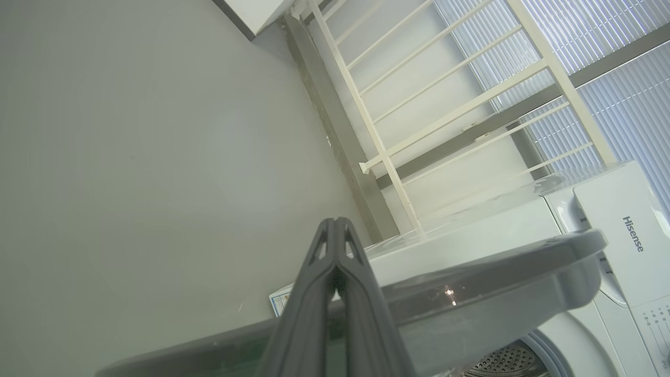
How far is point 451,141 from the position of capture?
1.224 meters

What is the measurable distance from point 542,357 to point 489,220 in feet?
0.813

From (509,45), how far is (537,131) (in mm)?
400

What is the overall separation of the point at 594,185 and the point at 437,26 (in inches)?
47.59

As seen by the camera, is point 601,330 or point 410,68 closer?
point 601,330

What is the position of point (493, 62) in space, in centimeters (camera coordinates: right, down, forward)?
(70.5, -62.4, 111.1)

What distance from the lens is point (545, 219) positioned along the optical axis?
362mm

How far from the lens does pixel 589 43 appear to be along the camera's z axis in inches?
39.26

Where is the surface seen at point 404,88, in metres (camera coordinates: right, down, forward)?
(0.354, -0.586, 1.308)

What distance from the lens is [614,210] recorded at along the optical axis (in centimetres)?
32.8

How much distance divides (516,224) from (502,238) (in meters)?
0.029

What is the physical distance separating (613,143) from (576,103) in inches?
10.99

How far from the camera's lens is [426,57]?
124.7 cm

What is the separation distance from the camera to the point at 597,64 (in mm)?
994

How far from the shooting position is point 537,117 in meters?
1.044

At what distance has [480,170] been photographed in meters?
1.190

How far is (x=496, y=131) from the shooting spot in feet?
3.791

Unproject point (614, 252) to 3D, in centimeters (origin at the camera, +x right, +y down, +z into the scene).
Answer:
(38.0, 7.0, 32.9)

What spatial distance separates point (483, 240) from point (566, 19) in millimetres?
1303
